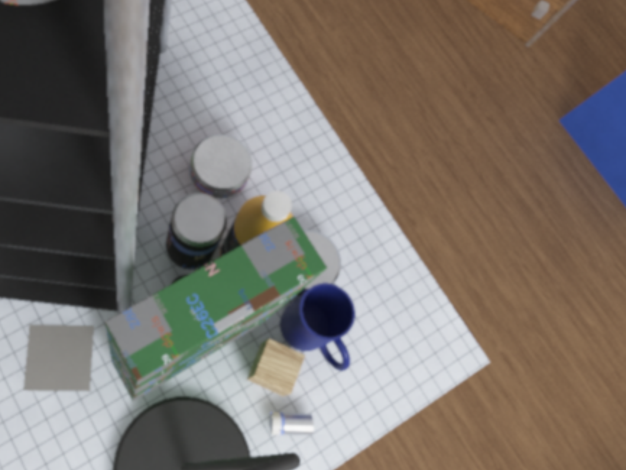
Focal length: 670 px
- the surface at (363, 29) range from camera: 209.6 cm
- the can at pixel (195, 230) range from camera: 77.4 cm
- the surface at (262, 375) range from camera: 82.0 cm
